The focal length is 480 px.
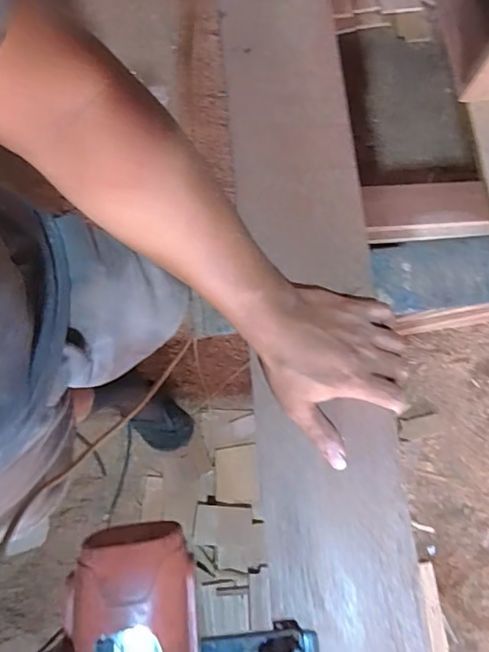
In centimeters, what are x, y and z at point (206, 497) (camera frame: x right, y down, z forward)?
(-8.4, 39.7, 122.0)

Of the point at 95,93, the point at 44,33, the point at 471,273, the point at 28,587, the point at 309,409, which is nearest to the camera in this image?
the point at 44,33

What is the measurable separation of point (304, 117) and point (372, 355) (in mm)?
264

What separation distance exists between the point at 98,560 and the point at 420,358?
1.050 meters

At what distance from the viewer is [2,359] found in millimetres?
332

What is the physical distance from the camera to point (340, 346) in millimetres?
427

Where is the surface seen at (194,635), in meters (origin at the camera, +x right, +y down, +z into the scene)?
(-0.033, 0.220, 0.387)

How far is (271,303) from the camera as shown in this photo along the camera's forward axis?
404 mm

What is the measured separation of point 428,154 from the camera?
1.280m

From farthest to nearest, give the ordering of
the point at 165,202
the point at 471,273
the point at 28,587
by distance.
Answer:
the point at 28,587 → the point at 471,273 → the point at 165,202

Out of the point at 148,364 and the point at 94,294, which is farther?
the point at 148,364

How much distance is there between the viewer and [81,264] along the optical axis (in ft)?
1.802

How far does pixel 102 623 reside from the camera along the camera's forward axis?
355 millimetres

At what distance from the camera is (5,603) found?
120.0 centimetres

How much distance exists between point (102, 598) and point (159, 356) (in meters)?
0.940

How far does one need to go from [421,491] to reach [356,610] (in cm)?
84.8

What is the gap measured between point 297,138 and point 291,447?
0.315m

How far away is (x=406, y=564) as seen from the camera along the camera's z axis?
44.0 cm

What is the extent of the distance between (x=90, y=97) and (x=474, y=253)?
0.438m

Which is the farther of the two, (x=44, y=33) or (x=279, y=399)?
(x=279, y=399)

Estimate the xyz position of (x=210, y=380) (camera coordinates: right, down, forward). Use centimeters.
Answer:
(-8.2, 13.3, 128.7)

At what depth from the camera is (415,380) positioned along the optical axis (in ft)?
4.081
